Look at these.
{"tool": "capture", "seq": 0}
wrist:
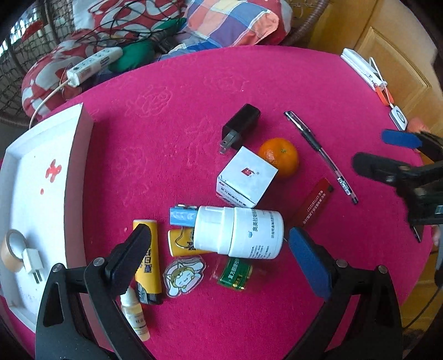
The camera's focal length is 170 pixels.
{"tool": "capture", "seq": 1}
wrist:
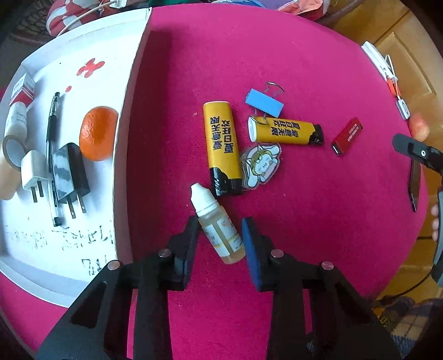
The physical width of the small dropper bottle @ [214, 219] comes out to 1.9 cm.
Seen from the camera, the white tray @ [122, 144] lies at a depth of 9.9 cm.
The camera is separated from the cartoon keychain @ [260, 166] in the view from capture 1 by 12.4 cm.
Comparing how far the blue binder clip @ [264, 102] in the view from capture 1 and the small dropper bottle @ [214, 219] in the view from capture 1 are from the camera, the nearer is the small dropper bottle.
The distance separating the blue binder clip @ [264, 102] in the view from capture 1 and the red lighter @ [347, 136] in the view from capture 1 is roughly 11.3 cm.
